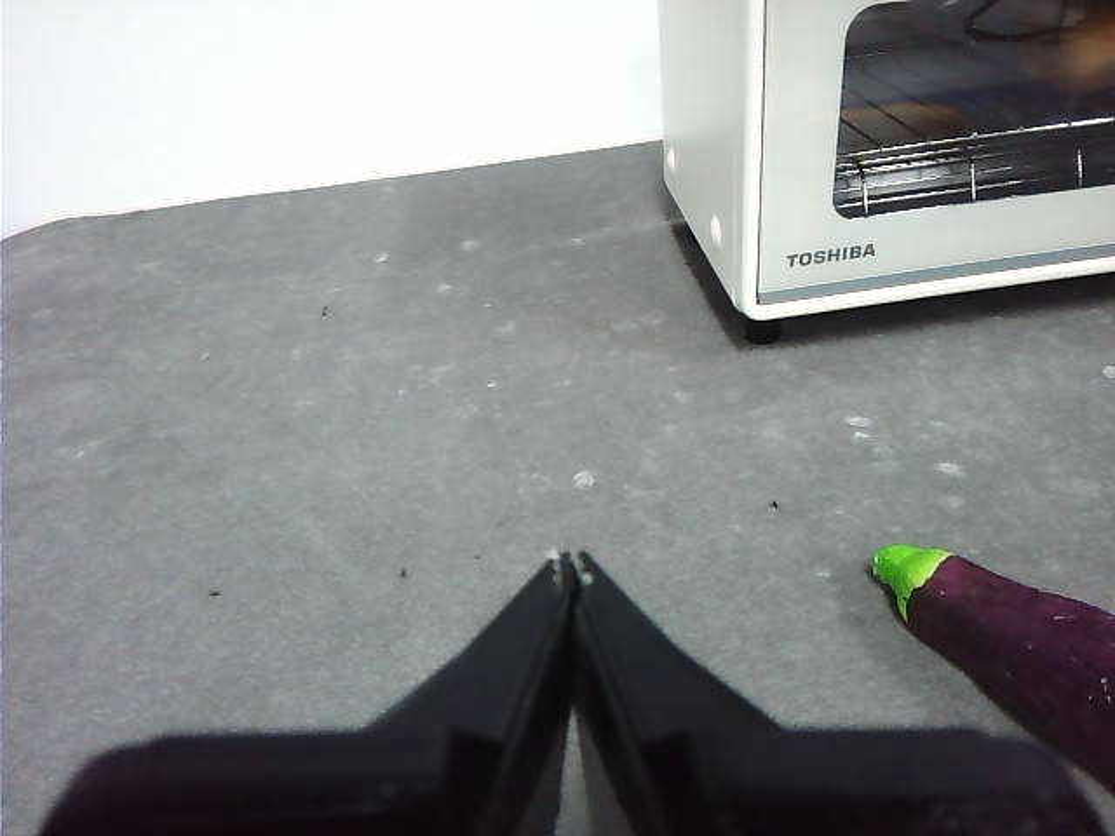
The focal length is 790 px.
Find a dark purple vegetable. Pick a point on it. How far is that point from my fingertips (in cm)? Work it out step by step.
Where the fingertips would meet: pixel (577, 609), depth ≈ 12.3 cm
Dark purple vegetable: pixel (1032, 645), depth ≈ 21.6 cm
Forward = object depth − fingertip depth = 21.6 − 12.3 = 9.3 cm
Right of the fingertips ≈ 12.4 cm
Down from the fingertips ≈ 3.2 cm
Straight-line distance = √(forward² + right² + down²) = √(9.3² + 12.4² + 3.2²) = 15.8 cm
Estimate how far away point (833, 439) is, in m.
0.342
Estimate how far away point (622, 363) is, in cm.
41.5
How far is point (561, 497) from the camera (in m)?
0.332
